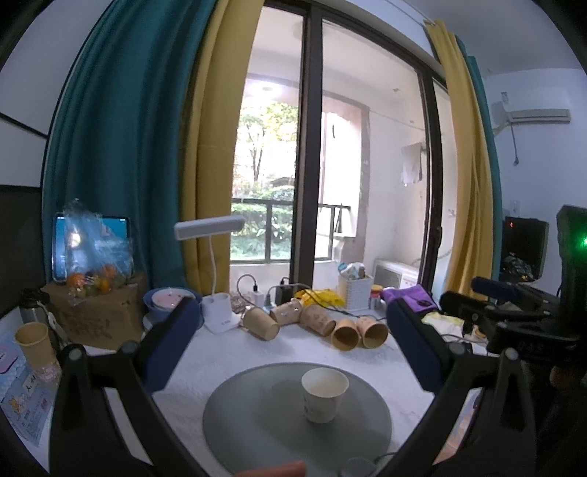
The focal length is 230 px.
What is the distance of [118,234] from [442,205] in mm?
1520

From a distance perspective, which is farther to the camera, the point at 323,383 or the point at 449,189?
the point at 449,189

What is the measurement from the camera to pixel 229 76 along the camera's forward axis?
1.554 feet

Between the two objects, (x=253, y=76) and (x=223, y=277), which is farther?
(x=253, y=76)

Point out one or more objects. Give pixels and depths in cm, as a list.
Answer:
- round grey mat (257, 415): 28.3 cm
- white paper cup (323, 394): 26.0 cm

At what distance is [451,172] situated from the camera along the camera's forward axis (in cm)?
118.0

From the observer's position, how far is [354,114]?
892 millimetres

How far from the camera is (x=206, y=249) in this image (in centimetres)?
57.8

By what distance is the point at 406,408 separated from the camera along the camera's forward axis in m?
0.279

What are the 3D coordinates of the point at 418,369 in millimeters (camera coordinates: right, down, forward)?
(54, 56, 72)

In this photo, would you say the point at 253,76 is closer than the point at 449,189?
Yes

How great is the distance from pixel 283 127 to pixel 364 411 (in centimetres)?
92.0

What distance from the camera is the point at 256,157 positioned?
825 mm

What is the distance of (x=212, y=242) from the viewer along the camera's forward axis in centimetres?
58.1

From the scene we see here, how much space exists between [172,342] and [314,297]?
0.646m

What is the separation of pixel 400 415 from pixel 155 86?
943 millimetres

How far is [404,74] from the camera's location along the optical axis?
3.209 feet

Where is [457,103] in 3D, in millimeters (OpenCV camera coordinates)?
(961, -774, 859)
